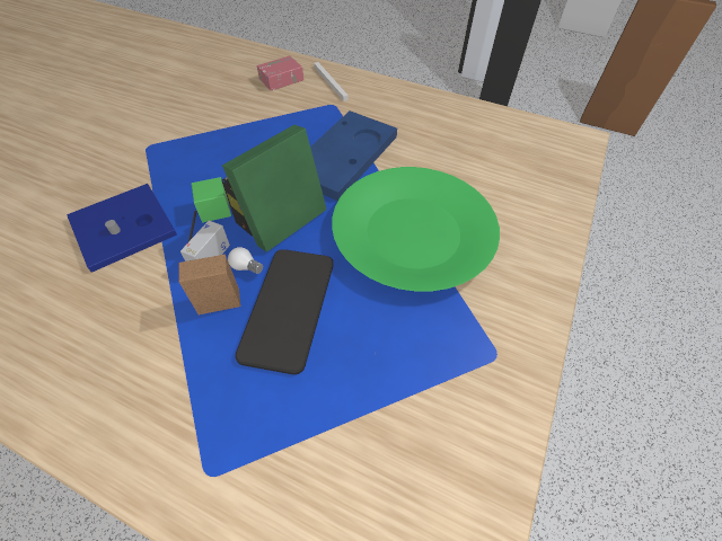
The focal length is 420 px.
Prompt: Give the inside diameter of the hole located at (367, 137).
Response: 4 cm

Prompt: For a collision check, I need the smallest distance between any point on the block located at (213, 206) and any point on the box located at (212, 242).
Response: 4 cm

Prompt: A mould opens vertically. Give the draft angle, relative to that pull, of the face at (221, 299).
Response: 0 degrees

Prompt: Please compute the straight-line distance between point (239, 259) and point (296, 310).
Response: 10 cm

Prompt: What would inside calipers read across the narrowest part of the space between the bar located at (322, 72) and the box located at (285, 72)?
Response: 4 cm

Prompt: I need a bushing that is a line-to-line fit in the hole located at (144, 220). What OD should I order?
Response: 2 cm

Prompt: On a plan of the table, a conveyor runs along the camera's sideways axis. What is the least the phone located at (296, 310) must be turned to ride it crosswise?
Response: 10 degrees

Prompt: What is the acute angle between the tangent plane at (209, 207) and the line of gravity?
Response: 0 degrees

